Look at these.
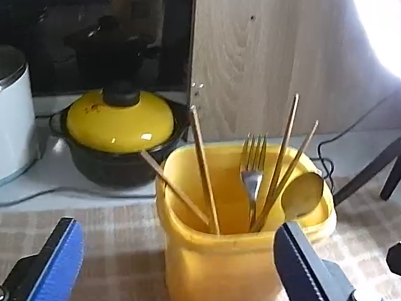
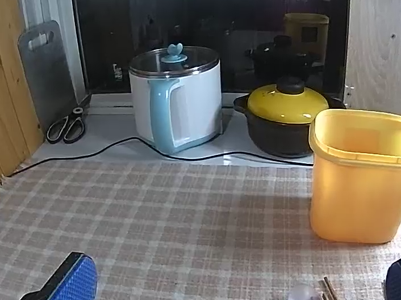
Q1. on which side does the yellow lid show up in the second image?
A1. Right.

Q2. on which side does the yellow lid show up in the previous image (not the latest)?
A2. Left.

